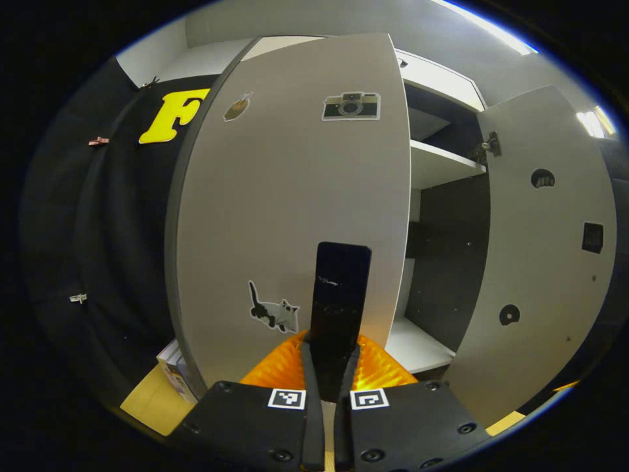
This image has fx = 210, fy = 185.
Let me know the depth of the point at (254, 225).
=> It's roughly 15.6 centimetres from the lens.
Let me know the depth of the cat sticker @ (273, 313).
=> It's roughly 15.0 centimetres from the lens.
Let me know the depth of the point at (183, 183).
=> It's roughly 20.8 centimetres from the lens.
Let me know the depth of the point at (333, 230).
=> It's roughly 13.9 centimetres from the lens.
